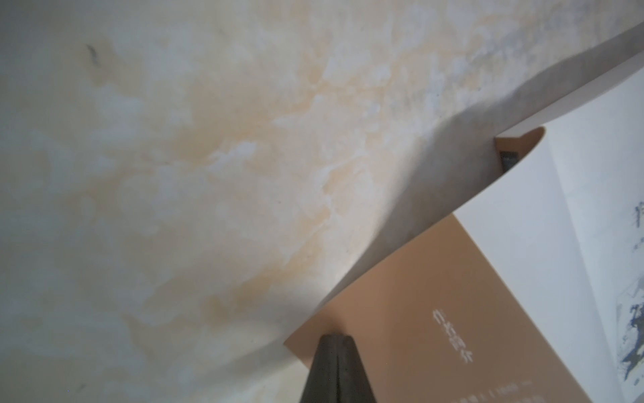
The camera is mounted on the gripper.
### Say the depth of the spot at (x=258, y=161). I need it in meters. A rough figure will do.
0.08 m

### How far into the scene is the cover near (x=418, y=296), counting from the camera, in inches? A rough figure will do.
3 in

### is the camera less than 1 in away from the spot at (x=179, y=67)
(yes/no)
no

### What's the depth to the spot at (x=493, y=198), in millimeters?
79 mm

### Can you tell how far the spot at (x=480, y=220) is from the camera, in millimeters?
79 mm

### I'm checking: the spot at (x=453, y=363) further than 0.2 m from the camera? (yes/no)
no

